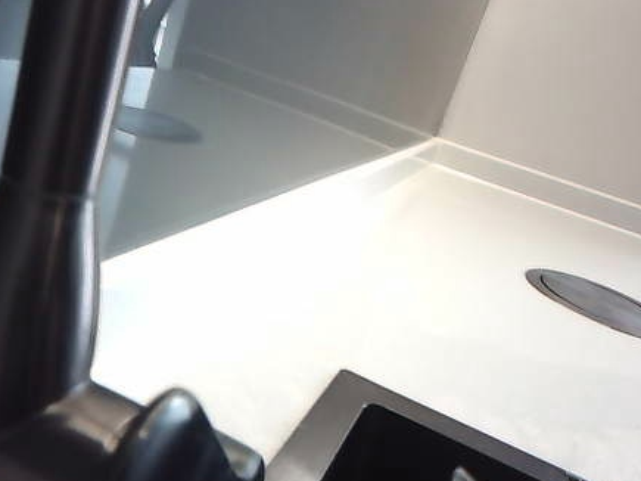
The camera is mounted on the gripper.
**Question:** Am I right that point (120, 205) is closer to the camera than point (563, 142), or not?
[A] No [B] Yes
**Answer:** [B]

**Question:** Estimate the camera's range to point (531, 18).
[A] 1.211 m [B] 5.153 m [C] 10.632 m [D] 2.498 m
**Answer:** [A]

**Question:** What distance separates point (562, 480) from the camera?
[A] 0.379 m [B] 0.557 m
**Answer:** [A]

**Question:** How far back from the lens is point (460, 123)?
[A] 1.284 m [B] 2.416 m
**Answer:** [A]

